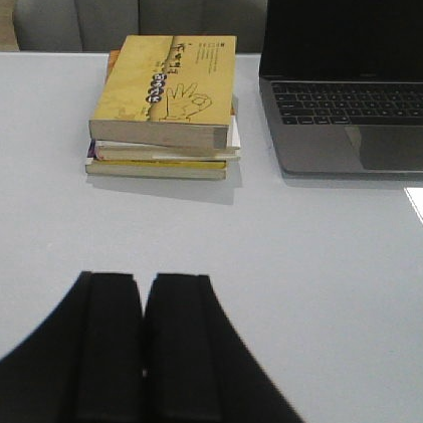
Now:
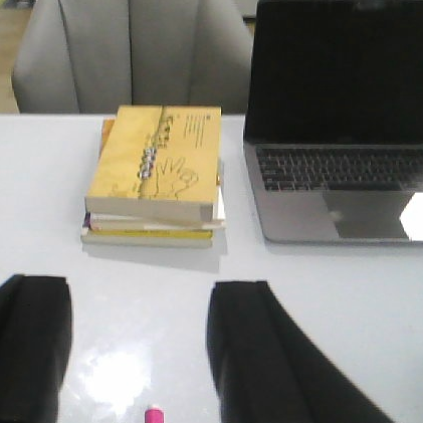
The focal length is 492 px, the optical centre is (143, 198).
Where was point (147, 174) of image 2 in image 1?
[156, 98]
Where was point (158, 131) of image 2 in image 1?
[168, 58]
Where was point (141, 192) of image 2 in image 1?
[150, 115]
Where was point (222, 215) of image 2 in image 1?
[237, 143]
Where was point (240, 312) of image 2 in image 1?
on the gripper
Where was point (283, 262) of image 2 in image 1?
[303, 193]
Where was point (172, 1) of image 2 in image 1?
out of view
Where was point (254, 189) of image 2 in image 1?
[271, 123]
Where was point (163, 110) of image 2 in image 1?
[173, 38]
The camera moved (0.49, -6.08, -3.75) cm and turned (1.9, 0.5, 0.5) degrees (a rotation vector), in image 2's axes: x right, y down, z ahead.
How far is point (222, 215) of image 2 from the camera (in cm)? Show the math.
Match in image 1: (237, 143)
Lens distortion: small
Corrected for the turn = (237, 143) rotated by (-1.9, -0.5, -0.5) degrees = (232, 159)
Shift in y = 159 − 215 = -56 px
Pixels from centre = 159 − 198 = -39 px
Depth = (focal length × move down − pixels from centre × move ahead) / shift = (492 × (-6.08) − (-39) × (-3.75)) / (-56) = (-2991.36 − 146.25) / (-56) = -3137.61 / (-56) = 56.0 cm
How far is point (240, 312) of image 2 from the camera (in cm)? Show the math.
Match in image 1: it moves with the camera, so can't triangulate
Estimated depth ≈ 10.0 cm
